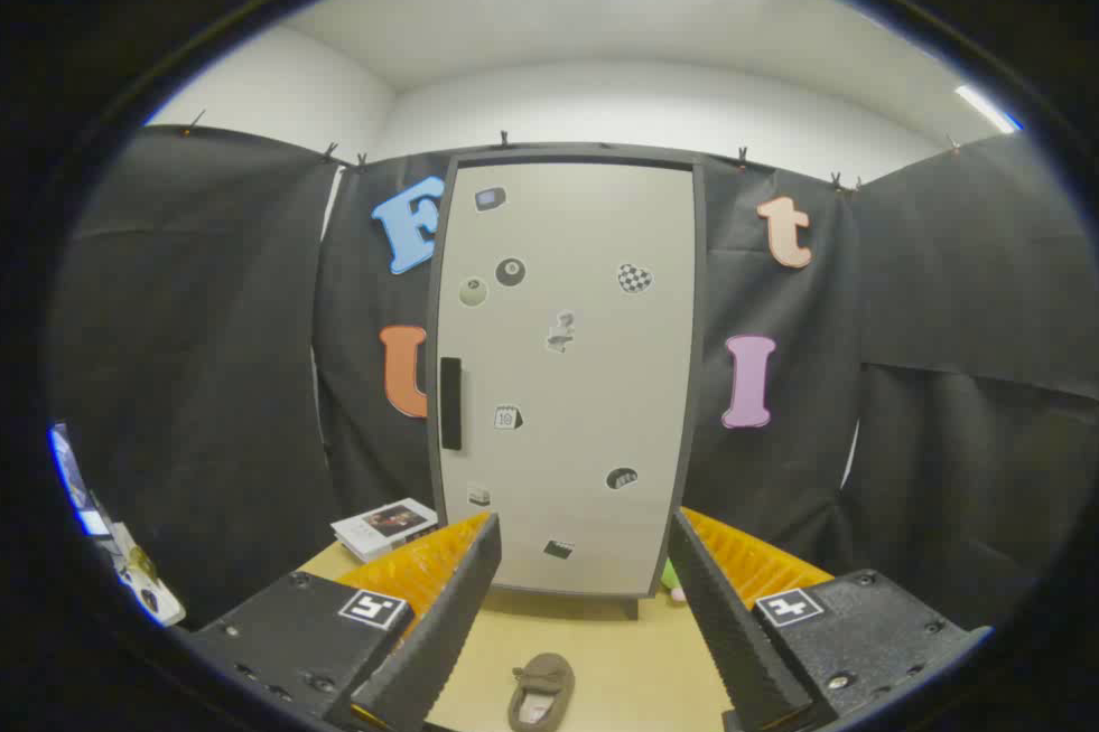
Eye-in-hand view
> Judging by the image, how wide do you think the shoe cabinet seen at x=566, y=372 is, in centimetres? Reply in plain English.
For the shoe cabinet seen at x=566, y=372, the width is 36.3 centimetres.
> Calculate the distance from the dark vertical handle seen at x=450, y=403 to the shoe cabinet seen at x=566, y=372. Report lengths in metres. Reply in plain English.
The distance separating the dark vertical handle seen at x=450, y=403 and the shoe cabinet seen at x=566, y=372 is roughly 0.177 metres.
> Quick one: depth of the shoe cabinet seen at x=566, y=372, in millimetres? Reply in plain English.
Seen from the camera, the shoe cabinet seen at x=566, y=372 lies at a depth of 499 millimetres.
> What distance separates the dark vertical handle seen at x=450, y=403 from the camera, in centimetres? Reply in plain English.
Along the camera's viewing axis, the dark vertical handle seen at x=450, y=403 is 51.3 centimetres out.
